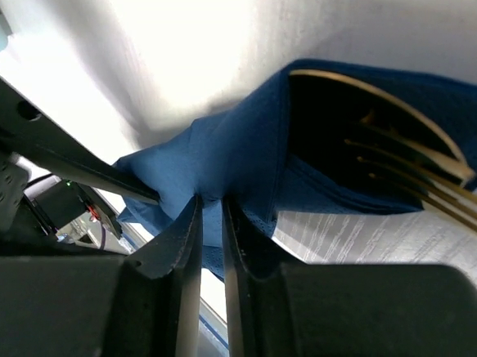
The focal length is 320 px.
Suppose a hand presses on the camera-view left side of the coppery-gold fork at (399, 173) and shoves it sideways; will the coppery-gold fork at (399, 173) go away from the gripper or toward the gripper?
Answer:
Away from the gripper
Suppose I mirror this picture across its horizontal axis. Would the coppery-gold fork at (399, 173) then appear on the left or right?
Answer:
Right
